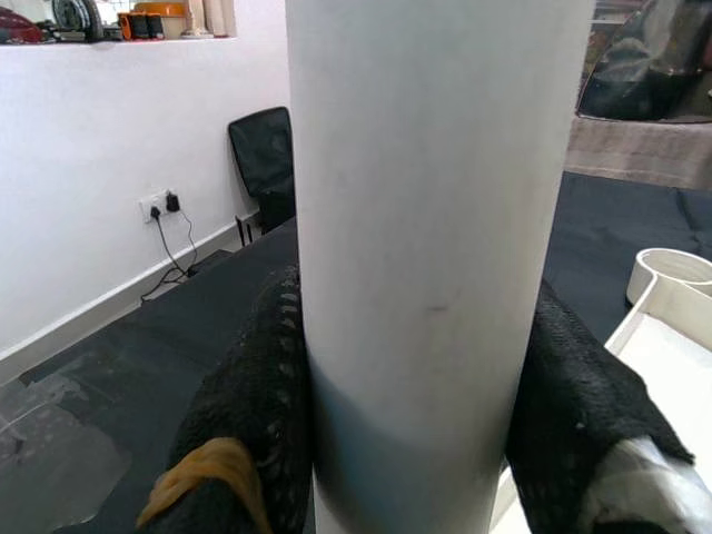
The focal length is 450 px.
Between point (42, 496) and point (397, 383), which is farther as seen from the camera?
point (42, 496)

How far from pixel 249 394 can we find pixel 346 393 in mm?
13

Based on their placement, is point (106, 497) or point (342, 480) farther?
point (106, 497)

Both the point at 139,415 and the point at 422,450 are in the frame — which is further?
the point at 139,415

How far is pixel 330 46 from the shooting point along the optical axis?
0.052 metres

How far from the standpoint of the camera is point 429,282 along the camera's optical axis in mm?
55

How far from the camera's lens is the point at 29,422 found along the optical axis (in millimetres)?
291

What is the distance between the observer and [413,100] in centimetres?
5.0

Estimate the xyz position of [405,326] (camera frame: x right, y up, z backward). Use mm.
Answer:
(5, -8, -57)

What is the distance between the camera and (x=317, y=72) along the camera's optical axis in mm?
54

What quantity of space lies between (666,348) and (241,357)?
41.8cm

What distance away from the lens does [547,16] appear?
0.050 m

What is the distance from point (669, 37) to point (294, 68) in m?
1.140

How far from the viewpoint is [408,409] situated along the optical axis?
0.061 metres

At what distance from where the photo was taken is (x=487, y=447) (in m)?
0.069

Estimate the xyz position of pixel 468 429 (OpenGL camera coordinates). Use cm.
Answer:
(1.6, -2.4, -6.5)

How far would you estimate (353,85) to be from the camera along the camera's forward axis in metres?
0.052

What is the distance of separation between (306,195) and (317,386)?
29 millimetres

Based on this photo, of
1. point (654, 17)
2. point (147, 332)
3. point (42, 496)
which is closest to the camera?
point (42, 496)

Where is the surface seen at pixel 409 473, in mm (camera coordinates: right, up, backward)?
(7, -31, -66)

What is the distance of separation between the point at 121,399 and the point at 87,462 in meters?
0.048

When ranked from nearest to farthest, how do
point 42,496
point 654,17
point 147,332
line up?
point 42,496, point 147,332, point 654,17
